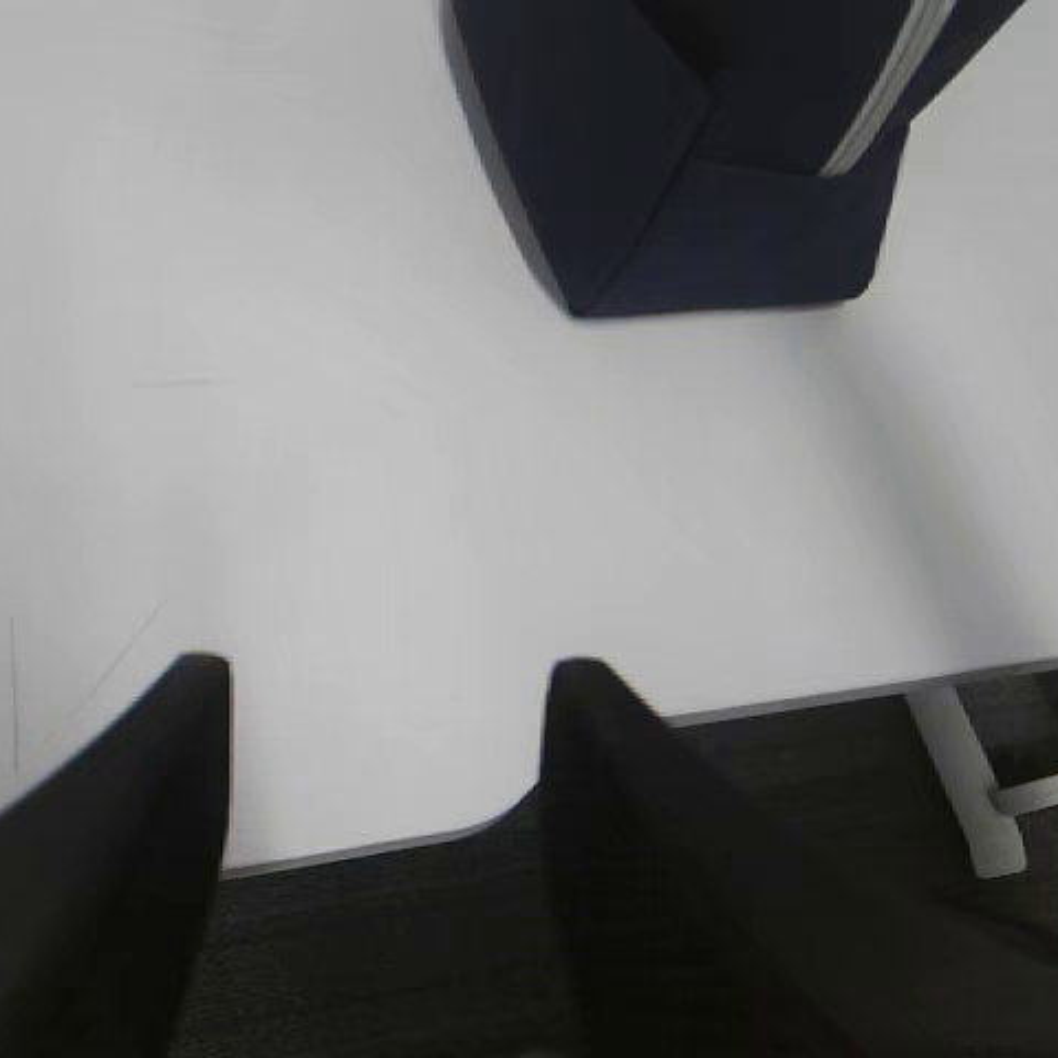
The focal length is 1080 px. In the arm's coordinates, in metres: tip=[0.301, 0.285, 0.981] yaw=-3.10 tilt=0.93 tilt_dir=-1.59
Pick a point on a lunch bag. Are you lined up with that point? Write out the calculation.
Lunch bag: at (666, 155)
Spot straight below the gripper: (323, 1025)
Error right in the image ≈ 0.107 m
Error up in the image ≈ 0.269 m
Image right, in the arm's axes = (cos(yaw), sin(yaw)) = (cos(-3.10), sin(-3.10)) = (-0.999, -0.042)
Image up, in the arm's axes = (-sin(yaw), cos(yaw)) = (0.042, -0.999)
Move = error right * image right + error up * image up = 0.107 * (-0.999, -0.042) + 0.269 * (0.042, -0.999) = (-0.096, -0.273) m
New position = tip + move = (0.301, 0.285) + (-0.096, -0.273) = (0.205, 0.012) m
Length of the move = sqrt((-0.096)^2 + (-0.273)^2) = 0.289 m
Lined up (within 0.02 m)? 0.289 >= 0.02, so no
